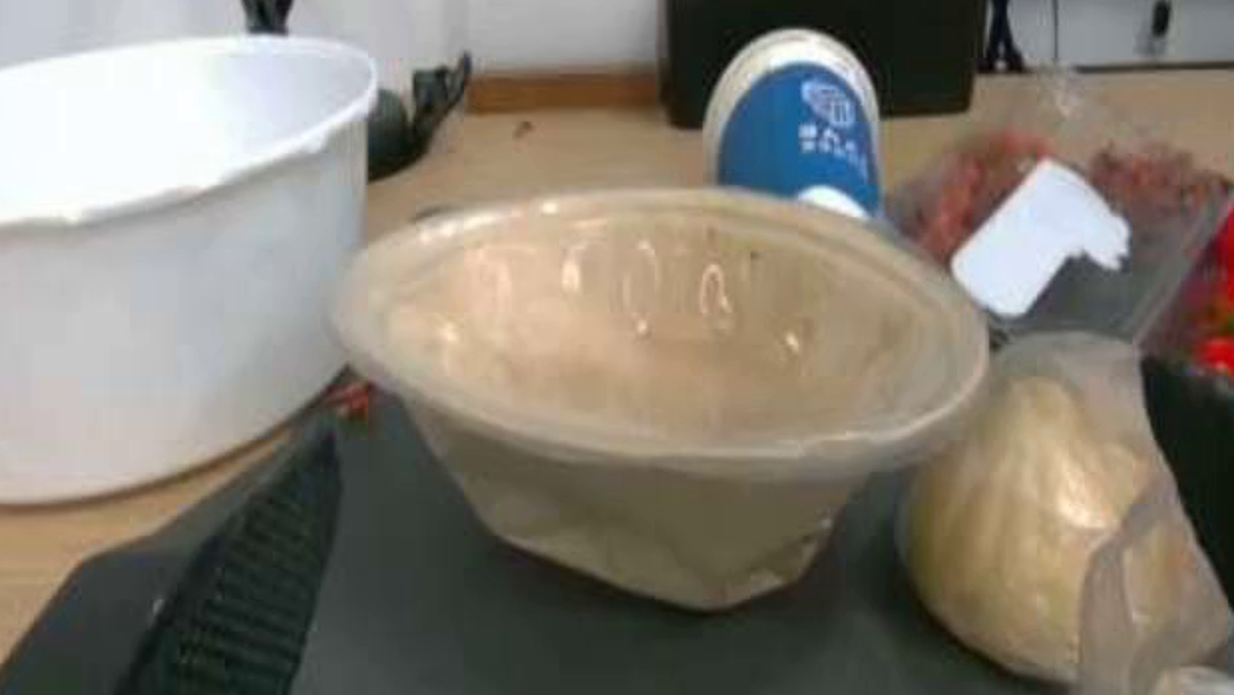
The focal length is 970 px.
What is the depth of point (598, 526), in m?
0.267
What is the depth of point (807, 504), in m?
0.244
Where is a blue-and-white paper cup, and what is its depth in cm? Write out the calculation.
Location: (797, 118)
Edges: (710, 95), (877, 132)
Span in pixels = √((877 − 710)² + (132 − 95)²) = 171 px
Physical span ≈ 7.9 cm
Depth = focal length × physical span / span in pixels = 970 × 7.9 / 171 = 44.8 cm
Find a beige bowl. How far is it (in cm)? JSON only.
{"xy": [655, 369], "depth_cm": 34.6}
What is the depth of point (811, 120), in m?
0.422
